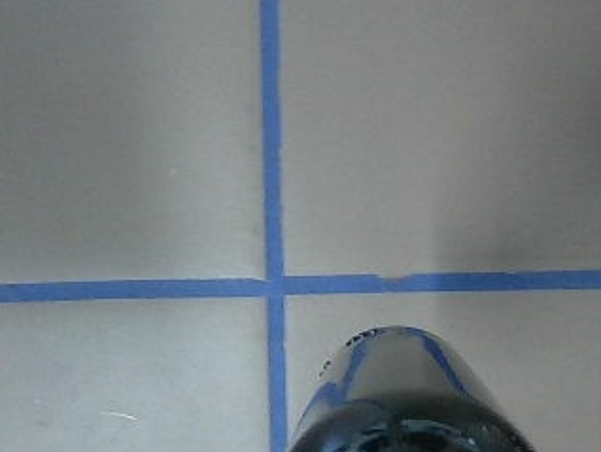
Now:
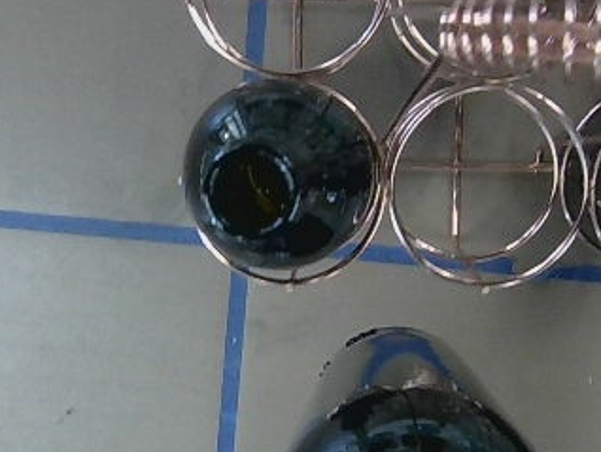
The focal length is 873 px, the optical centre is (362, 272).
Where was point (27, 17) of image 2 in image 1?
[508, 65]
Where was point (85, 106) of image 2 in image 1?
[573, 150]
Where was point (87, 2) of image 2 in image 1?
[572, 40]
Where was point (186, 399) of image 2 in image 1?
out of view
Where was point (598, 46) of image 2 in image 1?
out of view
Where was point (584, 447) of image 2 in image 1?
out of view
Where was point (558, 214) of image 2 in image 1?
out of view
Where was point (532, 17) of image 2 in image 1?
out of view
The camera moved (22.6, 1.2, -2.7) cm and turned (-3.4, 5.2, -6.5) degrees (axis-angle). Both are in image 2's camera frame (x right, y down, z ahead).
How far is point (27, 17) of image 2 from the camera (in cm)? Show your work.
In image 1: (508, 65)
Lens distortion: small
With the camera's turn undone = (508, 65) rotated by (3.4, -5.2, 6.5) degrees = (455, 26)
Parallax in x = 455 − 27 = 428 px
Pixels from centre = 455 − 362 = 93 px
Depth = (focal length × move right − pixels from centre × move ahead) ÷ parallax = (873 × 22.6 − 93 × (-2.7)) ÷ 428 = (19729.8 − (-251.1)) ÷ 428 = 19980.9 ÷ 428 = 46.7 cm
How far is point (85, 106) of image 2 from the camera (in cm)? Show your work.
In image 1: (573, 150)
Lens distortion: small
With the camera's turn undone = (573, 150) rotated by (3.4, -5.2, 6.5) degrees = (508, 120)
Parallax in x = 508 − 85 = 423 px
Pixels from centre = 508 − 362 = 146 px
Depth = (focal length × move right − pixels from centre × move ahead) ÷ parallax = (873 × 22.6 − 146 × (-2.7)) ÷ 423 = (19729.8 − (-394.2)) ÷ 423 = 20124 ÷ 423 = 47.6 cm
